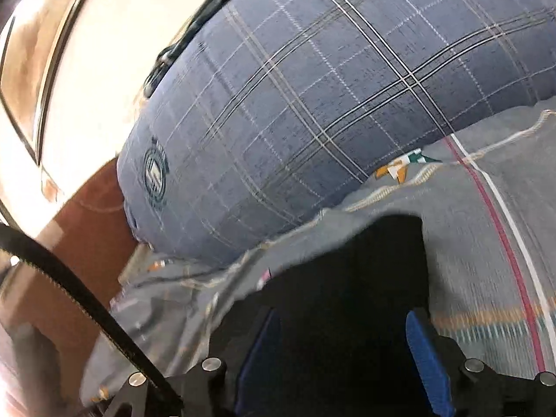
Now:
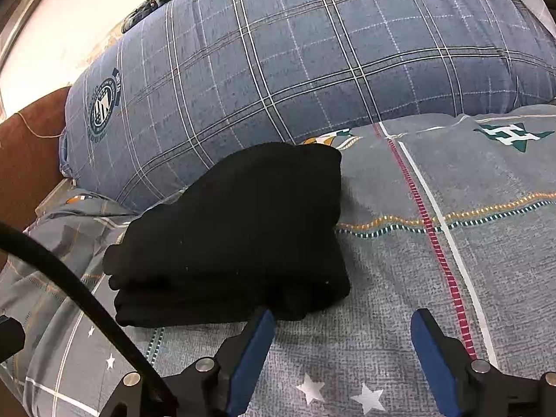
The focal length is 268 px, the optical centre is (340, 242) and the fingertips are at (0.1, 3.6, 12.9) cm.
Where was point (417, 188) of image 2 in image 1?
[515, 254]
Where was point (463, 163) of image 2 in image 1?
out of view
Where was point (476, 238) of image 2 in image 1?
out of view
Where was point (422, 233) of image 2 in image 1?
[524, 335]
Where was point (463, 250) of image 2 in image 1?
out of view
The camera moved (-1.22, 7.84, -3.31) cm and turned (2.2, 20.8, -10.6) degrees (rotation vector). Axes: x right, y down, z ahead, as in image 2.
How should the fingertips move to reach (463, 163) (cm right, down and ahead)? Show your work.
Match in image 1: out of view, so can't triangulate
Depth by eye ≈ 22.9 cm
Right of the camera ≈ 11.8 cm
Down from the camera ≈ -7.5 cm
From the fingertips = (right, down, depth) - fingertips = (11.8, -7.5, 22.9) - (0.1, 3.6, 12.9) = (11.7, -11.1, 10.0) cm
Would the fingertips close on that exact spot? no
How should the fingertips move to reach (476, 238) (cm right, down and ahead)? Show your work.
Match in image 1: out of view, so can't triangulate
Depth by eye ≈ 16.5 cm
Right of the camera ≈ 9.2 cm
Down from the camera ≈ -0.3 cm
From the fingertips = (right, down, depth) - fingertips = (9.2, -0.3, 16.5) - (0.1, 3.6, 12.9) = (9.1, -3.9, 3.6) cm
Would the fingertips close on that exact spot? no
